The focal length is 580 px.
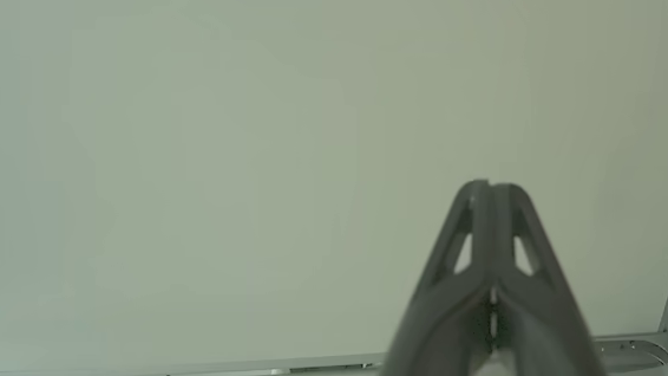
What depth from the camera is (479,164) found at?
76.9 cm

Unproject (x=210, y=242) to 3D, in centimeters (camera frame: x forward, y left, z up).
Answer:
(88.3, 16.6, -7.6)

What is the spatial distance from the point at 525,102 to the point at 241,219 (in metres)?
0.420

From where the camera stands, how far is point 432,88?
0.713m

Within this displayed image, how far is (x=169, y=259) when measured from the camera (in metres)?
0.912

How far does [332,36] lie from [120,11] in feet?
0.754

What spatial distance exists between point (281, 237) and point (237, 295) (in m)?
0.135

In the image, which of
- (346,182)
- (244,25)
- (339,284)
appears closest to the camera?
(244,25)

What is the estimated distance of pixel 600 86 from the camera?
0.683 metres

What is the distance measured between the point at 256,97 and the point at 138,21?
150mm

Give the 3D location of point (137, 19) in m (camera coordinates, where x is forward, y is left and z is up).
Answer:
(0.701, 0.214, 0.189)

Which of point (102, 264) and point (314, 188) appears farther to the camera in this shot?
point (102, 264)

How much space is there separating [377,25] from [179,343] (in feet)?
2.045

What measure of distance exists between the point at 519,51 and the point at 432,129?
0.152 m

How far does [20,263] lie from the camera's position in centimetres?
93.7

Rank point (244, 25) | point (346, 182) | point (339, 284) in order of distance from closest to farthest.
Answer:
point (244, 25)
point (346, 182)
point (339, 284)

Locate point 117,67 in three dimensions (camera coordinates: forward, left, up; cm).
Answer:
(73.7, 24.4, 14.0)

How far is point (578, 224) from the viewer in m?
0.812

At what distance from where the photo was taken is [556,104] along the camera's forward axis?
0.705 meters

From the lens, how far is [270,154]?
789 mm

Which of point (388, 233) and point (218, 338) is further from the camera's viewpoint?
point (218, 338)

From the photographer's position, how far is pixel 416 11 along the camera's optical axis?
0.660 meters
